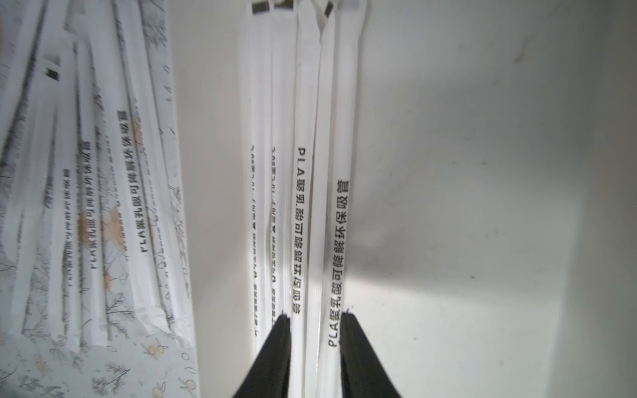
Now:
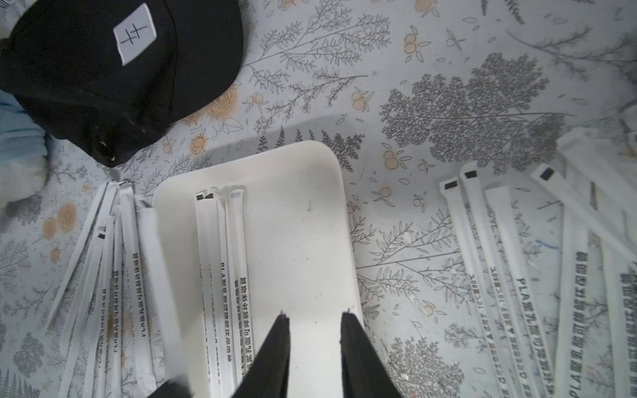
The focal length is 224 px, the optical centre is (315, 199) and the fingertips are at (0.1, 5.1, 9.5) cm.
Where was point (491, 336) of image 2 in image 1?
out of view
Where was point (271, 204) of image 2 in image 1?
[428, 35]
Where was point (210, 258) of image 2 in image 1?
[274, 137]
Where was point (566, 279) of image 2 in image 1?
out of view
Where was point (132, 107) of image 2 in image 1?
out of view
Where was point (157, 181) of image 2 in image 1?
out of view
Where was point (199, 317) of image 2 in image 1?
[245, 237]
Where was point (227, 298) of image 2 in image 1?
[305, 214]
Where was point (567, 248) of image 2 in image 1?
out of view
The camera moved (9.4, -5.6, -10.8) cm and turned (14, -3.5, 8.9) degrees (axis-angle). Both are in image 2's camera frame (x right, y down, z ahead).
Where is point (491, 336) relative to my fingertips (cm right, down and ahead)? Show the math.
Same point in image 1: out of view, so can't triangulate
Estimated depth: about 16.8 cm
Right of the camera: about 13.3 cm
Down from the camera: about 9.6 cm
From the fingertips = (right, down, depth) - fingertips = (13.3, 9.6, 16.8) - (0.1, 5.1, 9.5) = (13.2, 4.5, 7.3) cm
Would the fingertips close on that exact spot? no
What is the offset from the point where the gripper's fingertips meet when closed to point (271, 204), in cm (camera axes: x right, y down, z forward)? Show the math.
Same point in image 1: (428, 35)
Lens distortion: small
Without the rotation = (428, 35) rotated by (-14, 3.5, -8.9) degrees = (408, 90)
Disparity in x = 408 - 271 = 137 px
Pixels from centre = 408 - 315 = 93 px
Depth = (focal length * move right - pixels from centre * move ahead) / disparity = (224 * 9.4 - 93 * (-10.8)) / 137 = (2105.6 - (-1004.4)) / 137 = 3110 / 137 = 22.7 cm
Right of the camera = (x - centre x) * depth / focal length = (271 - 315) * 22.7 / 224 = -4.5 cm
Down from the camera = (y - centre y) * depth / focal length = (204 - 199) * 22.7 / 224 = 0.5 cm
From the fingertips = (right, down, depth) - fingertips = (-4.5, 0.5, 22.7) - (0.1, 5.1, 9.5) = (-4.6, -4.6, 13.2) cm
Would the fingertips close on that exact spot? no
